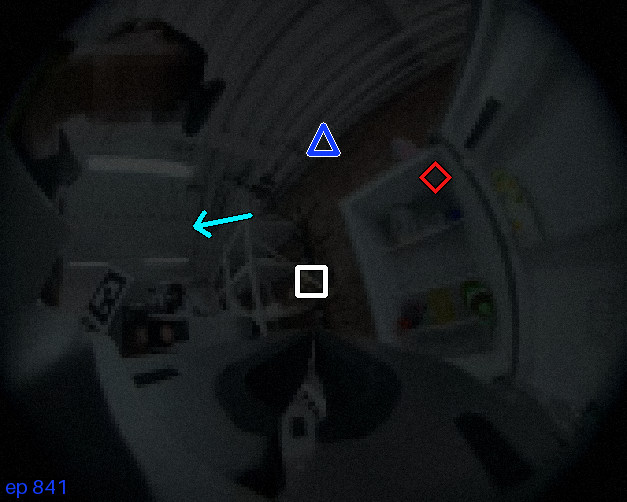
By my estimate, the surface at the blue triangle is 4.5 ft from the camera.
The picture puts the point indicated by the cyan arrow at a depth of 8.6 ft.
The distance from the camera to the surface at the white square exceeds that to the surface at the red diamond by 1.4 ft.
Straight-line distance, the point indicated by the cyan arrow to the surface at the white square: 10.1 ft.
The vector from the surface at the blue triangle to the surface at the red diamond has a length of 4.4 ft.
